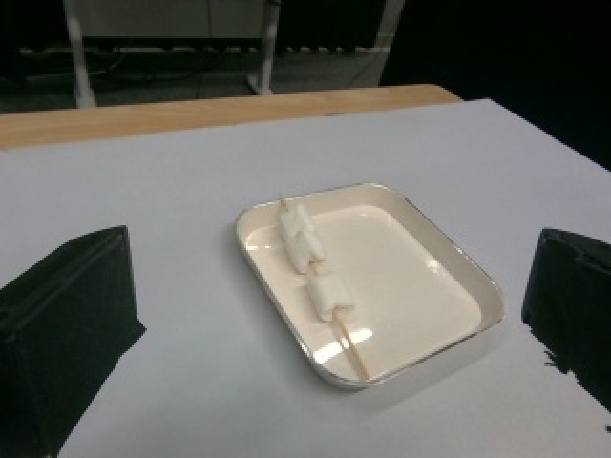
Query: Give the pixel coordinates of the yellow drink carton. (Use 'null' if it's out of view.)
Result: null
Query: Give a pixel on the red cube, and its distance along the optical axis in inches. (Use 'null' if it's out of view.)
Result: null
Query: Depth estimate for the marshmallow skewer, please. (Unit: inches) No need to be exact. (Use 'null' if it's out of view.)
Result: Somewhere near 11 inches.
